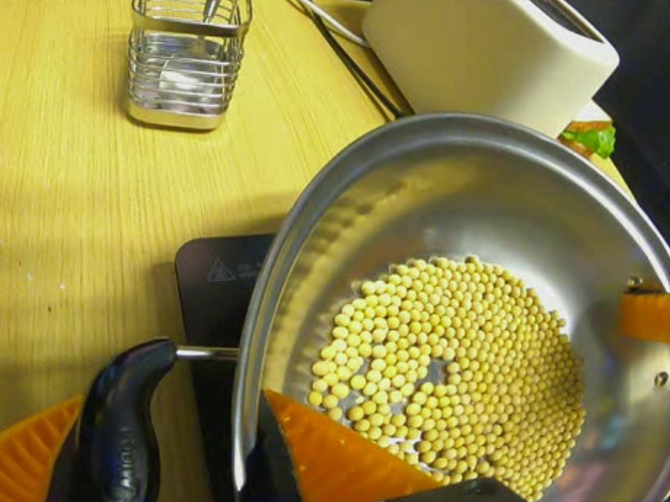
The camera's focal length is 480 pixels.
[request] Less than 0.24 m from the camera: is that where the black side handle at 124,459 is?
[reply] yep
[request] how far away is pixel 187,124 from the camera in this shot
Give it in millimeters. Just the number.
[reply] 294
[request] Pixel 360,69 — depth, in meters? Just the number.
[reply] 0.427
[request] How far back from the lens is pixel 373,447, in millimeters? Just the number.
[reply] 115
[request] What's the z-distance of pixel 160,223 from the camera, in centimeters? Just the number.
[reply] 26.1
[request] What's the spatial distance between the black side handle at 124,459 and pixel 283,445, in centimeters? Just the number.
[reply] 3.9
